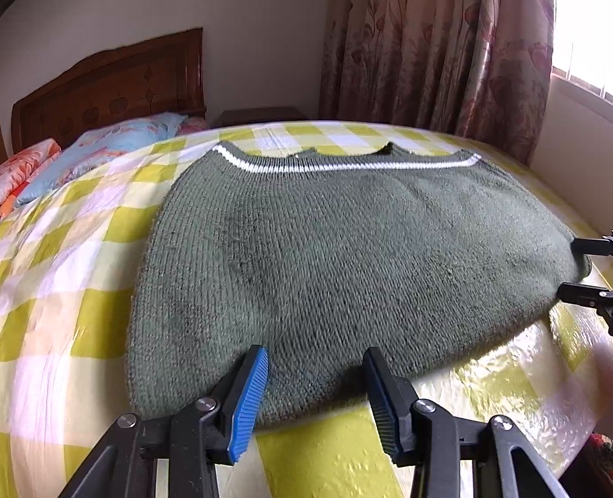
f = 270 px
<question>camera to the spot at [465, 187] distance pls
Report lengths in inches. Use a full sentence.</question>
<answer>The estimated depth of the spot at [465, 187] from the camera is 9.8 in.</answer>
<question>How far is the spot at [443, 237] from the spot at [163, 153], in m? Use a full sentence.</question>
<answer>The straight-line distance between the spot at [443, 237] and the spot at [163, 153] is 0.387 m.</answer>
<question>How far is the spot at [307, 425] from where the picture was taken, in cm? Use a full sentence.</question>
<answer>Seen from the camera, the spot at [307, 425] lies at a depth of 10.5 cm.</answer>
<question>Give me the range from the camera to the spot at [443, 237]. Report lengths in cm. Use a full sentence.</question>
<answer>The spot at [443, 237] sits 17.7 cm from the camera.</answer>
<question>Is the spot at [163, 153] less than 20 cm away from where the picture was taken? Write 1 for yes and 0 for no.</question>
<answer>0</answer>
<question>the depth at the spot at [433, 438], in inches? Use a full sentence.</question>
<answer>Measured from the camera, the spot at [433, 438] is 2.1 in away.</answer>
